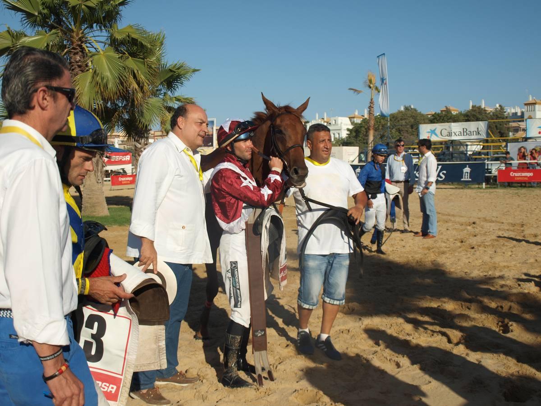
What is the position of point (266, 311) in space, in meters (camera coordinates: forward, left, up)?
(5.73, 0.05, -1.36)

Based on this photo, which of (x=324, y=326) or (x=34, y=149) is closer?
(x=34, y=149)

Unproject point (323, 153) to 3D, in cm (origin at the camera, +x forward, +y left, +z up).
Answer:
(438, -51, 47)

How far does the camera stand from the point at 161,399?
137 inches

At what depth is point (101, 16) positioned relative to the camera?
42.0 feet

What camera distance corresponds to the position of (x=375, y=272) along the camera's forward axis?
24.7 feet

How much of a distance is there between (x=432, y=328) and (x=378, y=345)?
0.80m

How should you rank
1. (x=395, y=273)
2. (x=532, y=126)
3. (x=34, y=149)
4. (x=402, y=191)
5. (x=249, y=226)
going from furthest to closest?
(x=532, y=126) > (x=402, y=191) > (x=395, y=273) > (x=249, y=226) > (x=34, y=149)

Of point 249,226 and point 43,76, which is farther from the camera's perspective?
point 249,226

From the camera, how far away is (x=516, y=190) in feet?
61.2

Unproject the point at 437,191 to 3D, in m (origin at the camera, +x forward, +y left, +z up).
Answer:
(19.80, -7.25, 0.52)

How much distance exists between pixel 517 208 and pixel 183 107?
13144 mm

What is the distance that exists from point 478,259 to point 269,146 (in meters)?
5.64

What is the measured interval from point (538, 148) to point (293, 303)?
20958 millimetres

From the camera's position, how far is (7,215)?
150 cm

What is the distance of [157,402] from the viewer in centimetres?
346

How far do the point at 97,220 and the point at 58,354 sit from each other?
12.5 metres

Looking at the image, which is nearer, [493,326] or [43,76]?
[43,76]

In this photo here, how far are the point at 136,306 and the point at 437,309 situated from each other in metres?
4.31

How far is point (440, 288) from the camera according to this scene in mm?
6492

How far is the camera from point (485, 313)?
5.41 metres

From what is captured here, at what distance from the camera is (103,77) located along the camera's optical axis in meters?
11.6

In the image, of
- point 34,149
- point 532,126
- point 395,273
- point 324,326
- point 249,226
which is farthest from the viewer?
point 532,126
